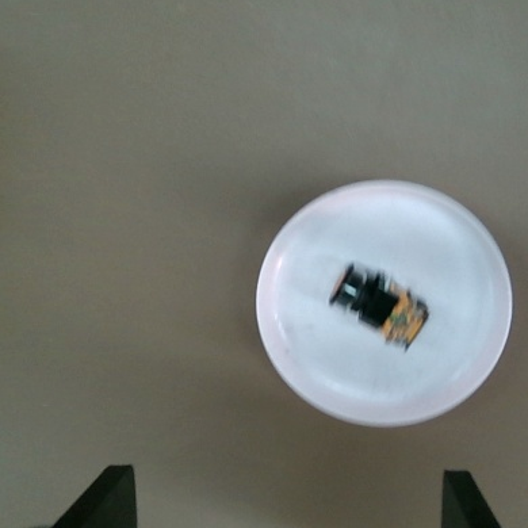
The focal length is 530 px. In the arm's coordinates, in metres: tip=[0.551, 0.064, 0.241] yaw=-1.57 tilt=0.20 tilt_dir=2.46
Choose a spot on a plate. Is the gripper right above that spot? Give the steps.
Plate: pixel (401, 229)
Spot straight below the gripper: (347, 297)
Gap right in the image ≈ 0.037 m
Gap up in the image ≈ 0.044 m
Image right, in the arm's axes = (cos(yaw), sin(yaw)) = (cos(-1.57), sin(-1.57)) = (0.001, -1.000)
Image up, in the arm's axes = (-sin(yaw), cos(yaw)) = (1.000, 0.001)
Move = gap right × image right + gap up × image up = 0.037 × (0.001, -1.000) + 0.044 × (1.000, 0.001) = (0.044, -0.037) m
Goal = tip + move = (0.551, 0.064) + (0.044, -0.037) = (0.595, 0.027) m
Distance to move = √(0.044² + (-0.037)²) = 0.057 m
Lined up (within 0.02 m)? 0.057 ≥ 0.02, so no
